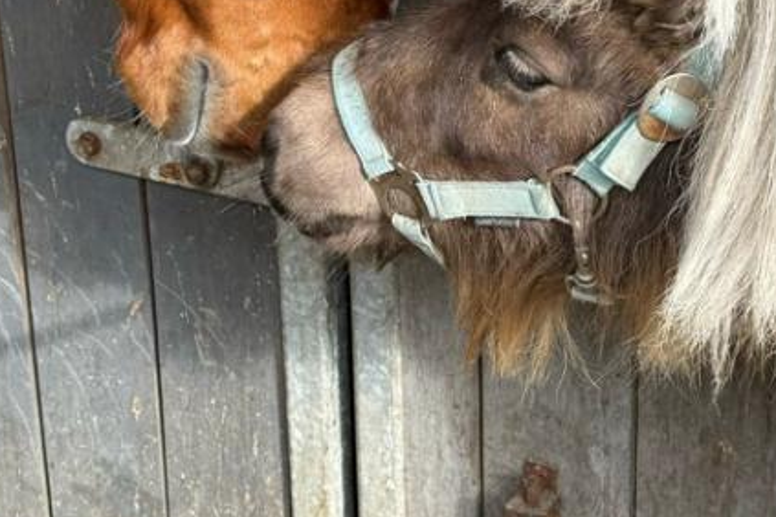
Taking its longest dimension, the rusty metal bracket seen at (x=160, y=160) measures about 0.5 feet.
